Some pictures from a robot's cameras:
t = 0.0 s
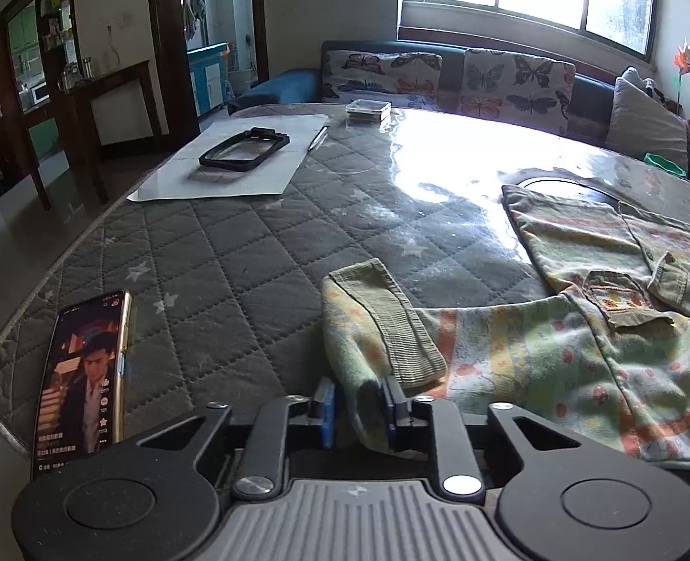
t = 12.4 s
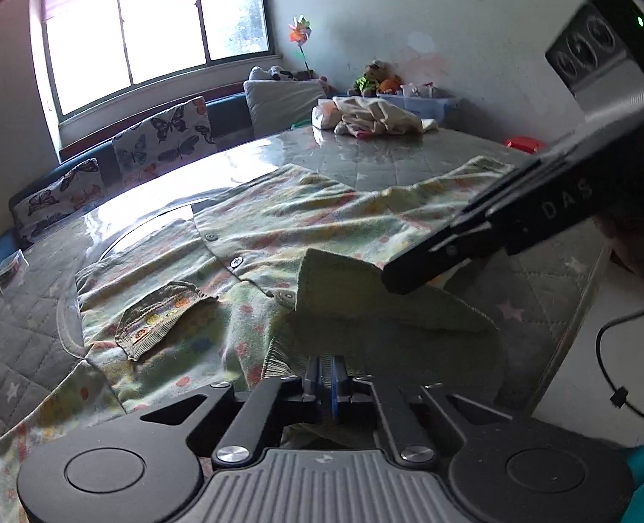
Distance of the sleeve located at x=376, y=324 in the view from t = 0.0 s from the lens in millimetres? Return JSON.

{"result_mm": 192}

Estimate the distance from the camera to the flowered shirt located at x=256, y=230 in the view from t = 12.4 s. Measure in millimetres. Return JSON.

{"result_mm": 328}

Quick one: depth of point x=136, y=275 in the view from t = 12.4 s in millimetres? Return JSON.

{"result_mm": 285}

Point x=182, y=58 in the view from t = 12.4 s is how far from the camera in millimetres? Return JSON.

{"result_mm": 2169}

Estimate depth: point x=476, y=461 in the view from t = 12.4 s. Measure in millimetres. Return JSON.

{"result_mm": 49}

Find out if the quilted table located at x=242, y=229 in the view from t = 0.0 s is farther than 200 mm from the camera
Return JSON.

{"result": true}

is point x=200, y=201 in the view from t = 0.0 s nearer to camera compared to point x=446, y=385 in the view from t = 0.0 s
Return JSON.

{"result": false}

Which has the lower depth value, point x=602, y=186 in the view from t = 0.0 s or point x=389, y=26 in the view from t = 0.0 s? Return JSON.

{"result": "point x=602, y=186 in the view from t = 0.0 s"}

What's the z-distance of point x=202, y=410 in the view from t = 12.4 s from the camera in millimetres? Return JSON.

{"result_mm": 73}

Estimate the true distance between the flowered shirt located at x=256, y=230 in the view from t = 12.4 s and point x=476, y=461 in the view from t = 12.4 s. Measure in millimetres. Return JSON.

{"result_mm": 305}

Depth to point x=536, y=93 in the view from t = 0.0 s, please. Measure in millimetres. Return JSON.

{"result_mm": 1443}

